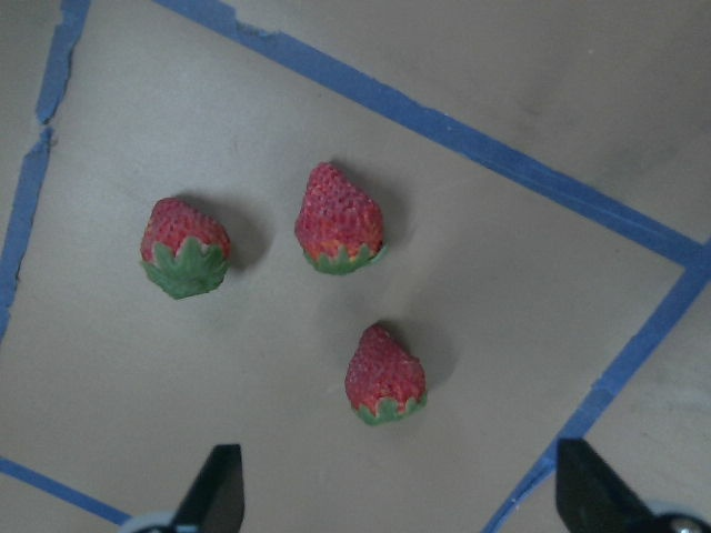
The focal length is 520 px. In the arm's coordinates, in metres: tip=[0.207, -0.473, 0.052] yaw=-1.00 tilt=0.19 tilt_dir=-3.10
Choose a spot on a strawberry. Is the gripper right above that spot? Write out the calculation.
Strawberry: pixel (186, 243)
Where the gripper would land: (398, 409)
Offset right in the image ≈ -0.072 m
Offset up in the image ≈ 0.062 m
Image right, in the arm's axes = (cos(yaw), sin(yaw)) = (cos(-1.00), sin(-1.00)) = (0.540, -0.841)
Image up, in the arm's axes = (-sin(yaw), cos(yaw)) = (0.841, 0.540)
Move = offset right × image right + offset up × image up = -0.072 × (0.540, -0.841) + 0.062 × (0.841, 0.540) = (0.013, 0.094) m
Target = tip + move = (0.207, -0.473) + (0.013, 0.094) = (0.220, -0.379) m
Length of the move = √(0.013² + 0.094²) = 0.095 m
Lined up (within 0.02 m)? 0.095 ≥ 0.02, so no
